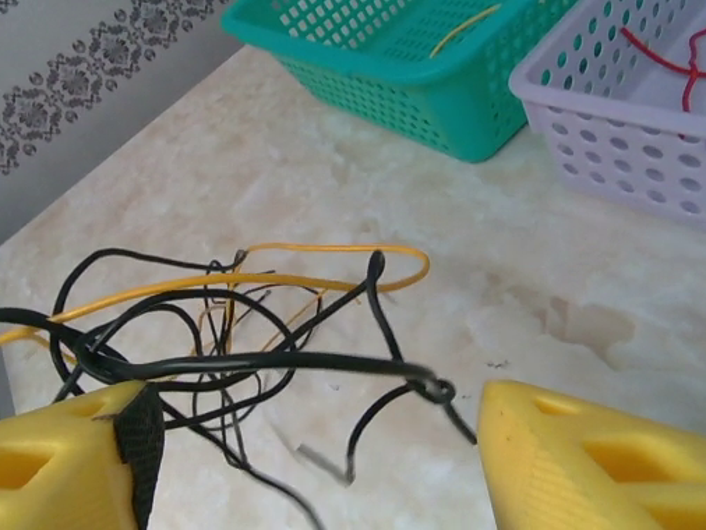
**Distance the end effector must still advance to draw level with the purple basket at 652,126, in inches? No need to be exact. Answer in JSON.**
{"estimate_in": 5}

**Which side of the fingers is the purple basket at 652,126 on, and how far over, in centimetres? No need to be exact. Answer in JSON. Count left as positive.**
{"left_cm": -13}

